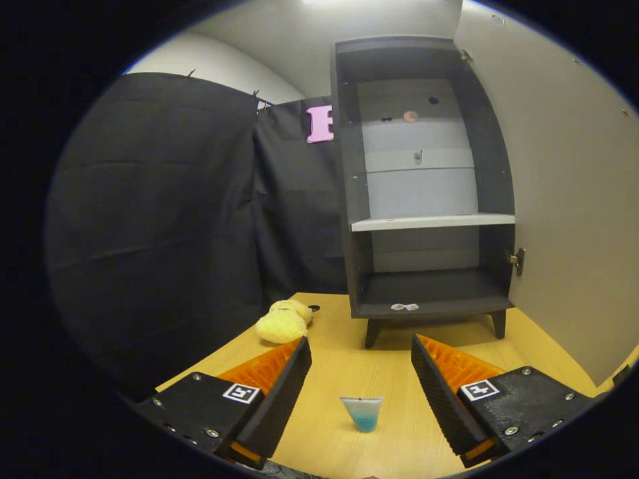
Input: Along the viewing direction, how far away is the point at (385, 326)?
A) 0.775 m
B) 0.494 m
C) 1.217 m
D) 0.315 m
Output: B) 0.494 m
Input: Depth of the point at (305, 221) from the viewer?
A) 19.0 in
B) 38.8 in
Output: B) 38.8 in
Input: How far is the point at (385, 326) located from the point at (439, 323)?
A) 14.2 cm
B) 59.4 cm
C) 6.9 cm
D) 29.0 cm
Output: A) 14.2 cm
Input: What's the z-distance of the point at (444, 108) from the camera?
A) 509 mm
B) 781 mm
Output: A) 509 mm
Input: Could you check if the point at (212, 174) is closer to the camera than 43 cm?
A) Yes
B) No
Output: B) No
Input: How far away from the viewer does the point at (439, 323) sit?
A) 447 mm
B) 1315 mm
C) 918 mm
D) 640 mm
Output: A) 447 mm
